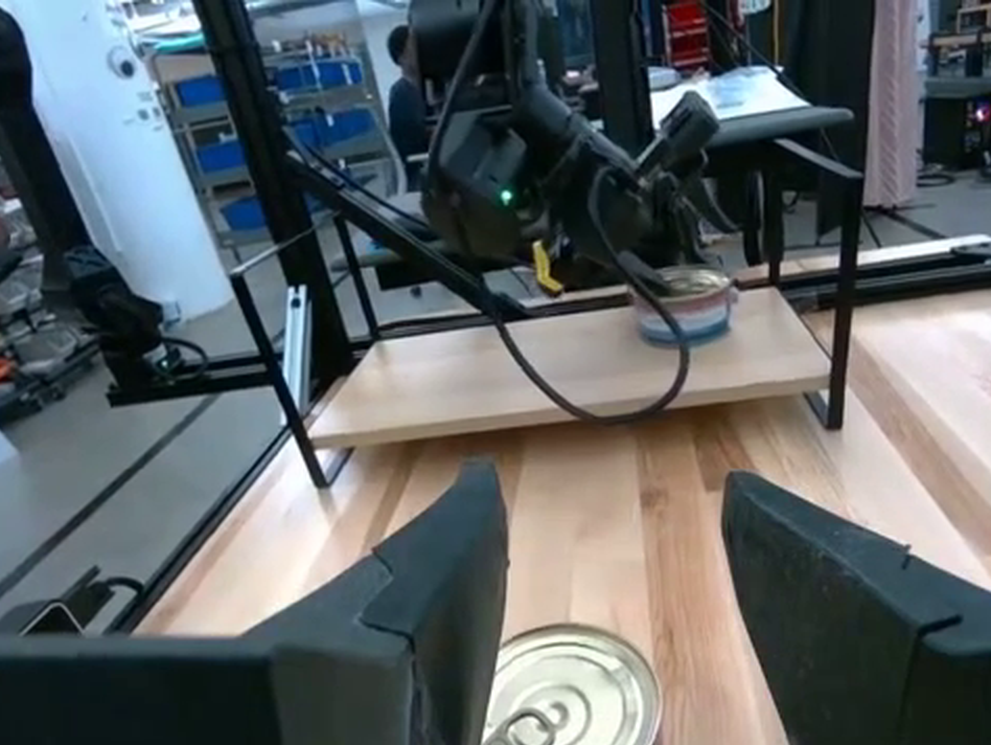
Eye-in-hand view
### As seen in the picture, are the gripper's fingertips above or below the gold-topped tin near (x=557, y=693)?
above

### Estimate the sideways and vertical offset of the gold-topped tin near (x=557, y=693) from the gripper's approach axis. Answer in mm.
10 mm to the left / 161 mm down

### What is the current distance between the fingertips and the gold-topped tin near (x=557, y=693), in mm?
200 mm

